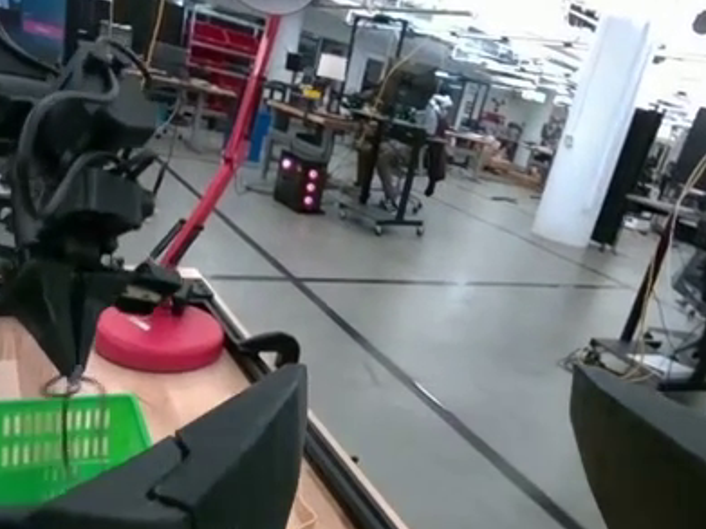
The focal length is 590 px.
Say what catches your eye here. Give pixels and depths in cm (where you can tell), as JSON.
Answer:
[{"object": "rubber band", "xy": [73, 423]}, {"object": "green tray", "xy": [37, 446], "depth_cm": 46.8}]

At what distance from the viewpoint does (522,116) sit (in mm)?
5968

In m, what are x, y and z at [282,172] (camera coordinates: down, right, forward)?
(-0.858, -0.651, 5.585)

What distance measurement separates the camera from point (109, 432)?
0.494 meters

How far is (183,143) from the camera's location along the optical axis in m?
6.146

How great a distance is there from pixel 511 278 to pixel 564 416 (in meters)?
2.275

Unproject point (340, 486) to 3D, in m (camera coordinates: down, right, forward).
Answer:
(0.196, -0.011, 0.511)

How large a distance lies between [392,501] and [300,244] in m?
2.789

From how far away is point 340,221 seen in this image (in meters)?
5.440

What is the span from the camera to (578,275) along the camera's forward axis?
209.94 inches

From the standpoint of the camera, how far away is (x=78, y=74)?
0.441 meters

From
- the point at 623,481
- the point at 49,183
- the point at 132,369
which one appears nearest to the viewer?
the point at 623,481

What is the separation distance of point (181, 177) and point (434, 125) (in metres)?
2.322

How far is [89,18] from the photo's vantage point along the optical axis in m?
0.940

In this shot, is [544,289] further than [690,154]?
Yes

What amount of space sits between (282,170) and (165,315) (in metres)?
4.964

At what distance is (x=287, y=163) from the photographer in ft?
18.131
